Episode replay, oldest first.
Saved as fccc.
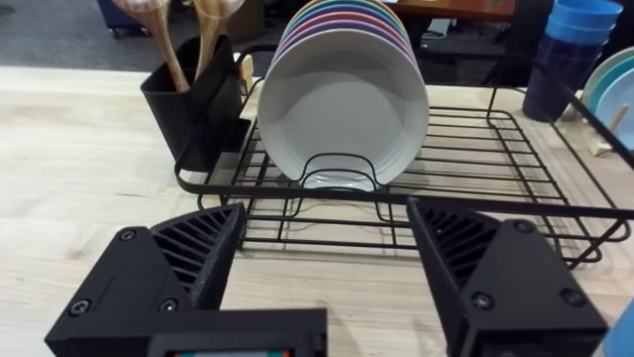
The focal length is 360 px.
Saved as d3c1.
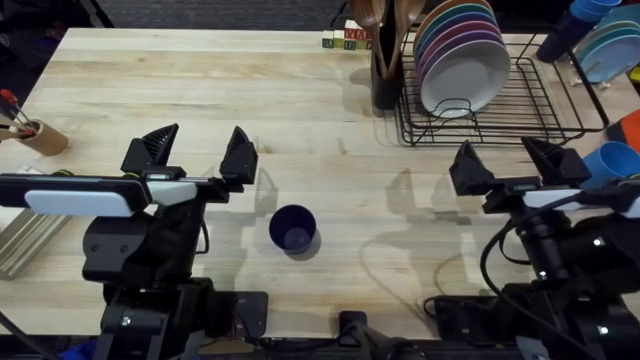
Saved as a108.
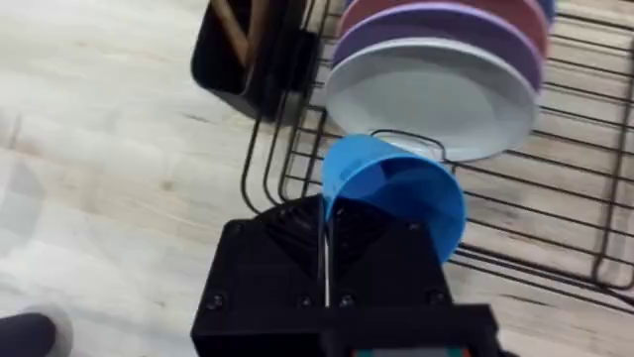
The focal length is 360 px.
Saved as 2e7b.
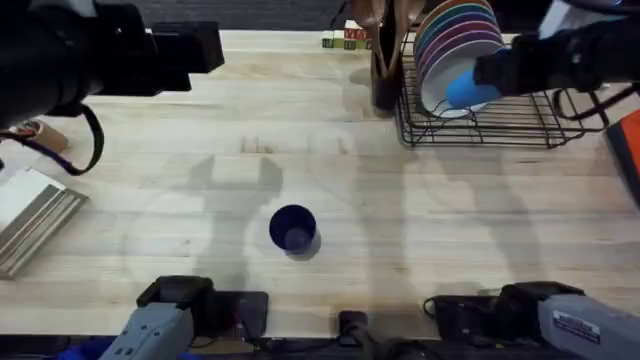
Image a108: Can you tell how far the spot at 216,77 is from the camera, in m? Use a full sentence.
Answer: As far as I can tell, the spot at 216,77 is 0.325 metres from the camera.
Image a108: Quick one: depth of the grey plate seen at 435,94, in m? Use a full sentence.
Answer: The z-distance from the camera to the grey plate seen at 435,94 is 0.318 metres.
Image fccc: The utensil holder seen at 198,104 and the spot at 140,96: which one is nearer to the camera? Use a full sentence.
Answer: Measured from the camera, the closer of the utensil holder seen at 198,104 and the spot at 140,96 is the utensil holder seen at 198,104.
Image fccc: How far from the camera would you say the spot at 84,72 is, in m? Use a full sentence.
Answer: The distance between the lens and the spot at 84,72 is 0.654 metres.
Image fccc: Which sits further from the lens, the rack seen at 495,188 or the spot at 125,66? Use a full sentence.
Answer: Depth comparison of the spot at 125,66 and the rack seen at 495,188: the farther is the spot at 125,66.
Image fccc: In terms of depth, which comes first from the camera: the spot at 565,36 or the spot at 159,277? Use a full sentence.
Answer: Of the spot at 565,36 and the spot at 159,277, nearest the camera position is the spot at 159,277.
